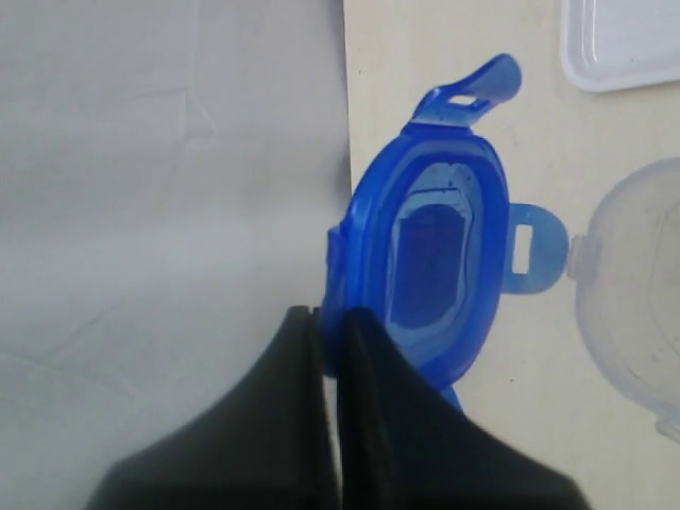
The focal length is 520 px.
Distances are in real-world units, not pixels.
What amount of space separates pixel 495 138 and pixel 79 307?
365mm

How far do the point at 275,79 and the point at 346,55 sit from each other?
0.290 ft

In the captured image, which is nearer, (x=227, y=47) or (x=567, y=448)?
(x=567, y=448)

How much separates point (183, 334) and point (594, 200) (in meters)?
0.357

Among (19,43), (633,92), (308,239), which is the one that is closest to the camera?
(633,92)

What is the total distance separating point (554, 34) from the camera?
1.186ft

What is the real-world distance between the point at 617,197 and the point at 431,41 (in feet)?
0.708

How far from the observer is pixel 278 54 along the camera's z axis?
1.789 ft

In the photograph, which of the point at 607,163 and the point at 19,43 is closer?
the point at 607,163

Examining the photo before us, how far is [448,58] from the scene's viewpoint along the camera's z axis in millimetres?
446

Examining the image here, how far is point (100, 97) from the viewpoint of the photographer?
0.456 m

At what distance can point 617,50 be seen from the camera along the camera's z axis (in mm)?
326

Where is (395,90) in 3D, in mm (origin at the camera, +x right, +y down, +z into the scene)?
(56, -136, 509)

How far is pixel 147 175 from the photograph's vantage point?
0.472 meters

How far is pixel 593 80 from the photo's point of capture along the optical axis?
335 mm

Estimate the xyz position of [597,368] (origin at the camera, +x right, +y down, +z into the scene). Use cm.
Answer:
(17.2, 9.1, 35.0)

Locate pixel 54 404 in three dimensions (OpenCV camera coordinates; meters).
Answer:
(-0.227, 0.139, 0.424)

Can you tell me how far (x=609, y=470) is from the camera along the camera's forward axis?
0.347 m

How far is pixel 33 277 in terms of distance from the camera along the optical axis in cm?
42.2

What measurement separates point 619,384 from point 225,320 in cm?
33.2

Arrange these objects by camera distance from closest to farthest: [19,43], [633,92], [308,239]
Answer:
[633,92] → [19,43] → [308,239]

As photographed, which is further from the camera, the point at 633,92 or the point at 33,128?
the point at 33,128

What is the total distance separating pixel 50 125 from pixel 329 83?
0.278m
